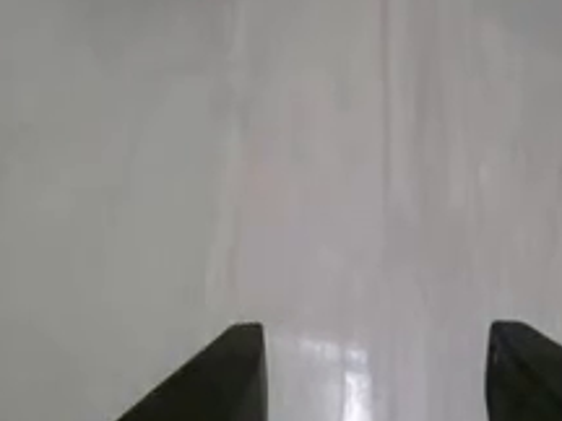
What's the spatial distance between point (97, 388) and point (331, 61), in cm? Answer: Straight line: 14.3 cm.
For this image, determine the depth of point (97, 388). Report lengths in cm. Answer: Approximately 25.1 cm.
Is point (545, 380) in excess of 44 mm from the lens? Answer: yes
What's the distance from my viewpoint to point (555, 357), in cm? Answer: Its depth is about 9.2 cm.
